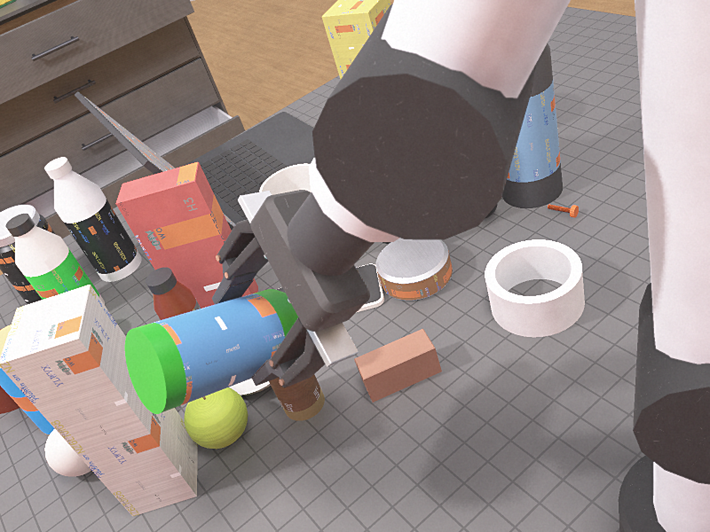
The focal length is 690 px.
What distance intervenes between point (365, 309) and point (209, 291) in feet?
0.623

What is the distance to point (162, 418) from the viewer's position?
0.638 metres

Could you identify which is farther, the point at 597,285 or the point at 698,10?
the point at 597,285

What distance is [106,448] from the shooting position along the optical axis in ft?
1.970

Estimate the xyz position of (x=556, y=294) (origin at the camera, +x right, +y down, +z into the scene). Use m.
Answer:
(0.194, 0.028, 0.670)

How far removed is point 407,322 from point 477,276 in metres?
0.099

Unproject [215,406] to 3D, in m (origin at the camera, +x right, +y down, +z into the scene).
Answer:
(-0.135, 0.135, 0.668)

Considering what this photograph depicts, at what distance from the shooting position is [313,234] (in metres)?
0.397

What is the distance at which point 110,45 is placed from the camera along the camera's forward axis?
6.192 feet

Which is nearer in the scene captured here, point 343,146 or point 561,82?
point 343,146

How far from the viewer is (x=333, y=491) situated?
62.7 cm

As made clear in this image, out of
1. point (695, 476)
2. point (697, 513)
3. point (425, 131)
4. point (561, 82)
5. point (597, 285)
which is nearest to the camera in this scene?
point (425, 131)

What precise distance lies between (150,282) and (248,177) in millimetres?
373

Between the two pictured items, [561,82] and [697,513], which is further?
[561,82]

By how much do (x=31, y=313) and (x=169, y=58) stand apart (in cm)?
172.6

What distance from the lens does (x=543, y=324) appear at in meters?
0.687

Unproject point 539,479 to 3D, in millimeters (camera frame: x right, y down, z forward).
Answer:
(155, 179, 583)

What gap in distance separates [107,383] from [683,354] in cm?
42.0

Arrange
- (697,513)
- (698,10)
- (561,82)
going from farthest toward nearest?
(561,82), (697,513), (698,10)

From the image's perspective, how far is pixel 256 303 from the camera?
519 millimetres

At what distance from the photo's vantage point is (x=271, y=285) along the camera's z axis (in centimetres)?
87.8

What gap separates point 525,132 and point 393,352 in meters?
0.303

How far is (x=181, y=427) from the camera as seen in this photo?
0.679 metres
